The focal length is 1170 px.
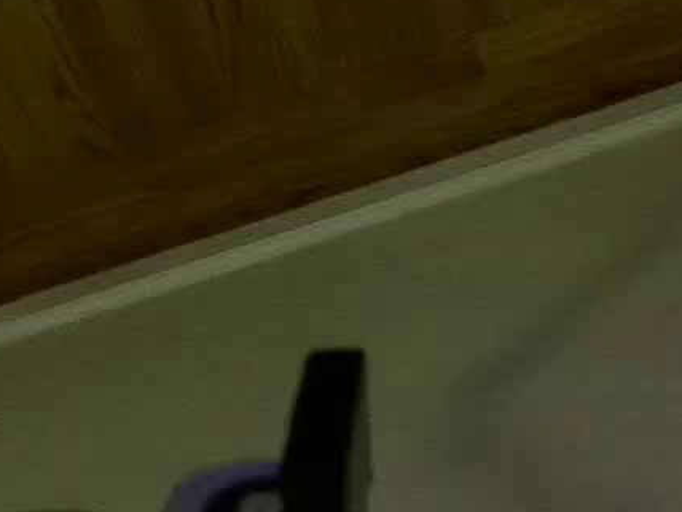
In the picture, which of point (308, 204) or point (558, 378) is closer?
point (558, 378)

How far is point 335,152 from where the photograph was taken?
1438 mm

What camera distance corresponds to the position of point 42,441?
42.55 inches

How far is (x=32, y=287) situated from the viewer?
5.176 feet

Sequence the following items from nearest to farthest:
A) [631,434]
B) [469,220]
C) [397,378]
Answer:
1. [631,434]
2. [397,378]
3. [469,220]

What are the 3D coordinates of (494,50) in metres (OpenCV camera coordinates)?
(0.180, -0.239, 1.359)

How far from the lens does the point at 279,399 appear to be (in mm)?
961

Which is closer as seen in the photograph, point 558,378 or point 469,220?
point 558,378

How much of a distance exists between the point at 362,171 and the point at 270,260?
0.178 m

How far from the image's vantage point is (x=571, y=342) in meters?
0.842

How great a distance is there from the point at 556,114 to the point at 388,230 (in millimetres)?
265

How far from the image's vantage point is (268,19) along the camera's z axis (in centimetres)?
139.7

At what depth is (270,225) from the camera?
1.417 meters

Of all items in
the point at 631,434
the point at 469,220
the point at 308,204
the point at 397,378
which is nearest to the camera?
the point at 631,434

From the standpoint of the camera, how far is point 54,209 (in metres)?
1.533

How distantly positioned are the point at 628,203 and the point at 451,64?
38.0 cm

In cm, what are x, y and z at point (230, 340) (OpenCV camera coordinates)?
(-10.5, 8.2, 114.1)

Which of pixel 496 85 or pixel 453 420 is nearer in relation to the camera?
pixel 453 420

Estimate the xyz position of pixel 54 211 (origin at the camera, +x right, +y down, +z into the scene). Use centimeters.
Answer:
(-35.8, -5.5, 153.3)

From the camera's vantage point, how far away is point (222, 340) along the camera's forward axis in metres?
1.153

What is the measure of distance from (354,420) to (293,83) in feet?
4.268

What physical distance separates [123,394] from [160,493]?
0.810ft

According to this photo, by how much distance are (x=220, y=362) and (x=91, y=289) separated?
0.419 metres
